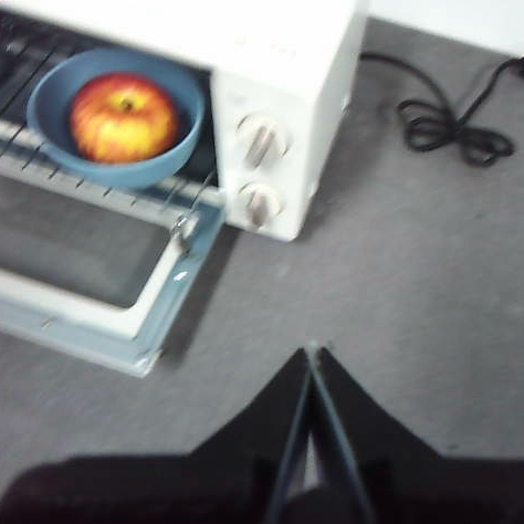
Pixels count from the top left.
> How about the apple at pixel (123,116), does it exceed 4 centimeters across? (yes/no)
yes
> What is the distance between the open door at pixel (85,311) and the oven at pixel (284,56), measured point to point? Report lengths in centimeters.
approximately 24.7 centimeters
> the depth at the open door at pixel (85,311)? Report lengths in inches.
approximately 15.6 inches
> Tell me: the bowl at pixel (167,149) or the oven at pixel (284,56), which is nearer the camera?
the oven
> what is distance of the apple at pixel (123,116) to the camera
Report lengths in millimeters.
approximately 357 millimeters
